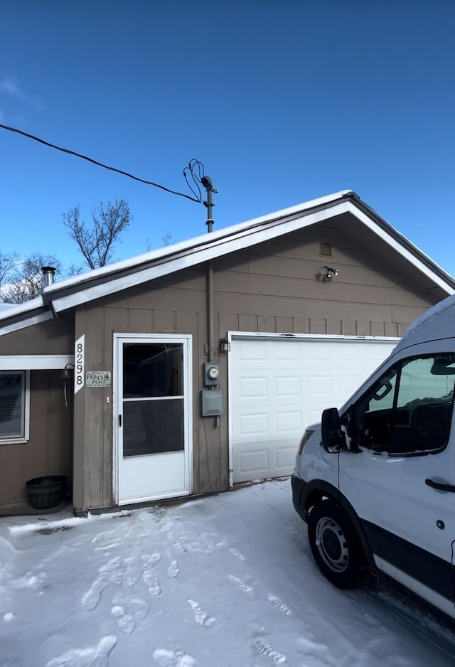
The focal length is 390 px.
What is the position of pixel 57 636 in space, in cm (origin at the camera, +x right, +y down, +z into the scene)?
(-115, 205, 261)

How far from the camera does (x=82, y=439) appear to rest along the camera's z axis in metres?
5.08

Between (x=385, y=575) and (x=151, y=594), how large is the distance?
1819 millimetres

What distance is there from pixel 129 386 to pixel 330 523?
3.20 meters

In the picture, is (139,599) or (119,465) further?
(119,465)

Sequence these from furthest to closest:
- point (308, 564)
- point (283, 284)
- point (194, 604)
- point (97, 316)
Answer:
point (283, 284)
point (97, 316)
point (308, 564)
point (194, 604)

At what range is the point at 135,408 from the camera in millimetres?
5410

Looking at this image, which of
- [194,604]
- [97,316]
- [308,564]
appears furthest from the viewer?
[97,316]

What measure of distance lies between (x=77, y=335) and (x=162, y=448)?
196cm

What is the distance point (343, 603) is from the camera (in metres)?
3.00

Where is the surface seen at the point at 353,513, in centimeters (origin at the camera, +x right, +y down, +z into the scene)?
(97, 139, 299)

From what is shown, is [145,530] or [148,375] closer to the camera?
[145,530]

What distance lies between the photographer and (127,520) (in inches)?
188

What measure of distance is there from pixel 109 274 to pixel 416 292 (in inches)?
226

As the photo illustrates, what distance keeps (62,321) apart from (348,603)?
4619mm

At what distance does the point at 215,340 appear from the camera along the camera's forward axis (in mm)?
5863

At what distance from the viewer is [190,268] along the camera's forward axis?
579cm

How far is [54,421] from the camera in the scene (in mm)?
5758

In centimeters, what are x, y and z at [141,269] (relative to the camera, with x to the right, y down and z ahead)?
(-114, -84, 513)

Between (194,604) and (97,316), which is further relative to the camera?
(97,316)

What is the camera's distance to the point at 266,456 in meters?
6.20

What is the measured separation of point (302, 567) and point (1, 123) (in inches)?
270

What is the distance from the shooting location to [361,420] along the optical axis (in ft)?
10.0
